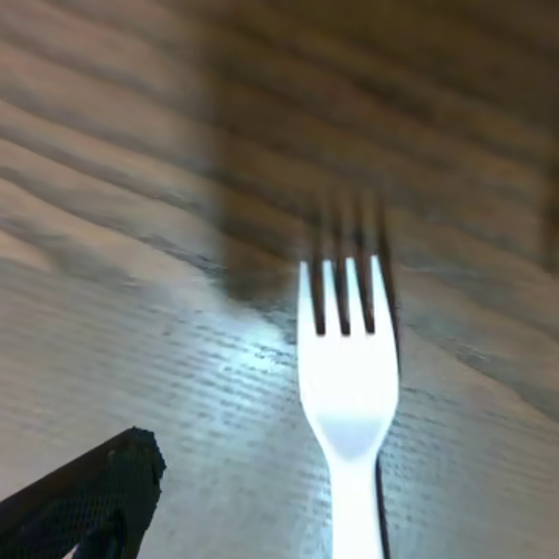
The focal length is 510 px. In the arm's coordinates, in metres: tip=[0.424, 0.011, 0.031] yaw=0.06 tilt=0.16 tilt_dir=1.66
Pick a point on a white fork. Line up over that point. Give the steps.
White fork: pixel (347, 364)
Spot straight below the gripper: (353, 373)
Gap right in the image ~ -0.002 m
Gap up in the image ~ 0.003 m
Image right, in the arm's axes = (cos(yaw), sin(yaw)) = (cos(0.06), sin(0.06)) = (0.998, 0.060)
Image up, in the arm's axes = (-sin(yaw), cos(yaw)) = (-0.060, 0.998)
Move = gap right * image right + gap up * image up = -0.002 * (0.998, 0.060) + 0.003 * (-0.060, 0.998) = (-0.002, 0.003) m
Goal = tip + move = (0.424, 0.011) + (-0.002, 0.003) = (0.422, 0.014) m
Distance to move = sqrt((-0.002)**2 + 0.003**2) = 0.004 m
Lined up before the move (within 0.02 m)? 0.004 < 0.02, so yes
